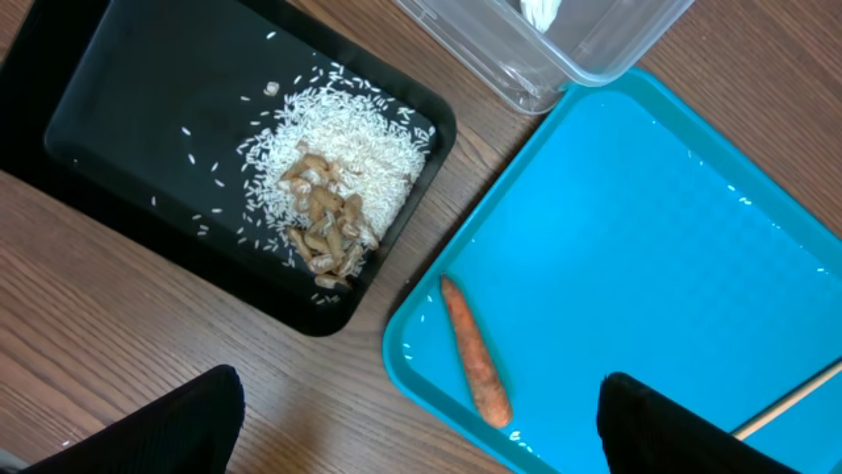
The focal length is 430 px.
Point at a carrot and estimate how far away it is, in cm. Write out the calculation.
Position in the image: (492, 403)
Endpoints: (440, 278), (502, 427)
Size in pixels = √((502 − 440)² + (427 − 278)²) = 161 px
Real size ≈ 12.5 cm
Distance from the camera = focal length × real size ÷ size in pixels = 430 × 12.5 ÷ 161 = 33.4 cm
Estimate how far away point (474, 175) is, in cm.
32.9
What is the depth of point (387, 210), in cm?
31.5
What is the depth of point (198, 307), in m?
0.330
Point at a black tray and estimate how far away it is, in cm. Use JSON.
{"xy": [103, 170], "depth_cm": 31.2}
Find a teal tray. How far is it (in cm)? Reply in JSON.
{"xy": [638, 261], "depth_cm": 34.3}
